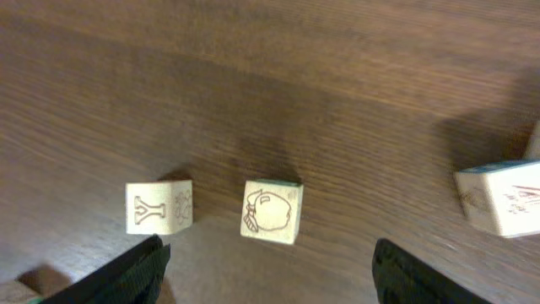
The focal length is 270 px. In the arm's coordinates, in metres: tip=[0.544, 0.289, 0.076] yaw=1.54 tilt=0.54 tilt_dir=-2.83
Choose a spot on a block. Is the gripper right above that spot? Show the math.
Block: pixel (272, 197)
Where the gripper would land: (286, 225)
Gap right in the image ≈ -0.007 m
Gap up in the image ≈ 0.015 m
Image right, in the arm's axes = (cos(yaw), sin(yaw)) = (cos(1.54), sin(1.54)) = (0.031, 1.000)
Image up, in the arm's axes = (-sin(yaw), cos(yaw)) = (-1.000, 0.031)
Move = gap right * image right + gap up * image up = -0.007 * (0.031, 1.000) + 0.015 * (-1.000, 0.031) = (-0.015, -0.007) m
Target = tip + move = (0.544, 0.289) + (-0.015, -0.007) = (0.529, 0.282) m
Distance to move = sqrt((-0.015)^2 + (-0.007)^2) = 0.017 m
Lined up (within 0.02 m)? 0.017 < 0.02, so yes
